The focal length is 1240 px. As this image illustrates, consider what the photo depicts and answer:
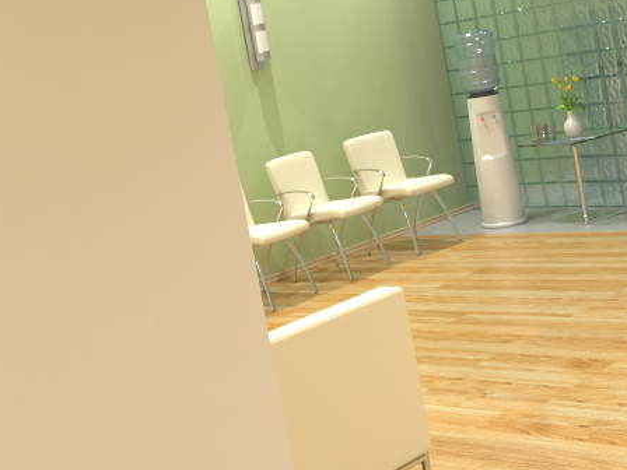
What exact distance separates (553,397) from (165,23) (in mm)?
2850

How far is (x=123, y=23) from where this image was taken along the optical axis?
3078mm

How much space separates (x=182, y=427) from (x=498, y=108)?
669 cm

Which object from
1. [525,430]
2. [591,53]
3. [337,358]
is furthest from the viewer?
[591,53]

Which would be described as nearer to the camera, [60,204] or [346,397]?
[60,204]

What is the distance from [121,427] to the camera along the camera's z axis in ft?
10.0

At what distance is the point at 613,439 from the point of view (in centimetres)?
473

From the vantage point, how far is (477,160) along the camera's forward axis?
9.57 meters

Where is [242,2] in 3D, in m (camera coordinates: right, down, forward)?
(-0.51, -1.68, 8.84)

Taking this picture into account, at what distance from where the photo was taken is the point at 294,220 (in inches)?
328

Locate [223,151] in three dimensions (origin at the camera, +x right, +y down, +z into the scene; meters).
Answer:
(-0.24, -0.22, 3.31)

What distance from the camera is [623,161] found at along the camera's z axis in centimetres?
937

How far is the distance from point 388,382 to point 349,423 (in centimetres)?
23

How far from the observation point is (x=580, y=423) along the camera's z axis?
4.97 metres

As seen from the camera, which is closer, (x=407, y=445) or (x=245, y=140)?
(x=407, y=445)

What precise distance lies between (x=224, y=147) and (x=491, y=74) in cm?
639

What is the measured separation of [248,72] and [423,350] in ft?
10.5

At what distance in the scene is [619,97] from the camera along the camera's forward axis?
9.24 m

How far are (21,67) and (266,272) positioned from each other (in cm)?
587

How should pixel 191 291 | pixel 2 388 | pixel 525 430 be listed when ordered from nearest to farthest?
pixel 2 388 < pixel 191 291 < pixel 525 430

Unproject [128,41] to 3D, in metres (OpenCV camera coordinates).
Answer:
(-0.47, -0.49, 3.09)

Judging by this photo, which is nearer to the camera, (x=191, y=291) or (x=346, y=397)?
(x=191, y=291)

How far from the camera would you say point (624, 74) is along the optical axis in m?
9.13
